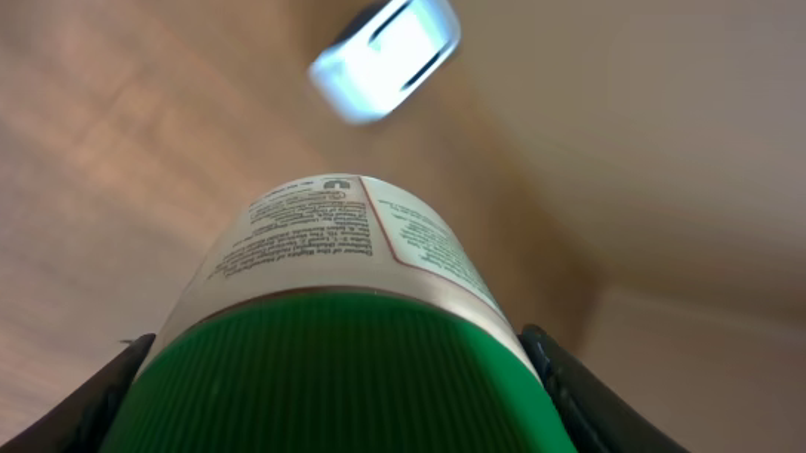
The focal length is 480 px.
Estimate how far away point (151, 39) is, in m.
0.41
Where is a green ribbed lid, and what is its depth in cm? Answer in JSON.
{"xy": [323, 370], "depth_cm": 5.9}
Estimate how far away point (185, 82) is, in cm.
43.0
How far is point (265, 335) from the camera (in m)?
0.06
